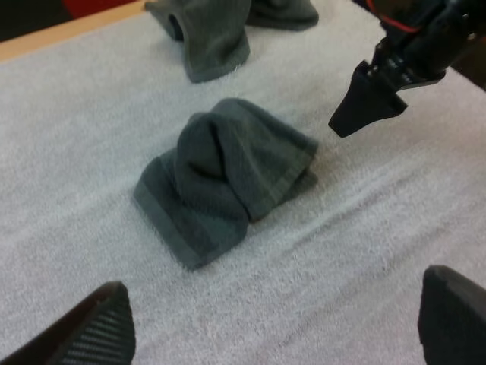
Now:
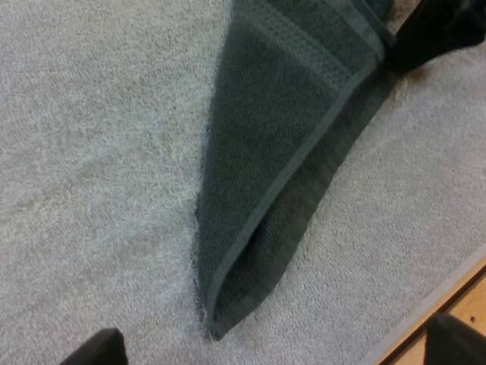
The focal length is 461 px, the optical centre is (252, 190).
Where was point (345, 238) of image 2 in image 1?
out of view
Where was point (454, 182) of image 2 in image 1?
hidden
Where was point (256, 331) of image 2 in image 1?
out of view
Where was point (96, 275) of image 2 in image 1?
out of view
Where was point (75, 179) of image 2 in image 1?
out of view
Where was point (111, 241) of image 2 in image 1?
out of view
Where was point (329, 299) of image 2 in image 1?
out of view
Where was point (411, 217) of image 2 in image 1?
out of view
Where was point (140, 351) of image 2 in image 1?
out of view
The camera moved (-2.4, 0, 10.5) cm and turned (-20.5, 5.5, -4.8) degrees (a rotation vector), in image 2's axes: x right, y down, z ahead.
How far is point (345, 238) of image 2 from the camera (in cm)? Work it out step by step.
Match in image 1: out of view, so can't triangulate
Estimated depth ≈ 34.4 cm
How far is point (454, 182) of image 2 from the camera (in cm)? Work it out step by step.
Match in image 1: hidden, so can't triangulate
Estimated depth ≈ 37.8 cm
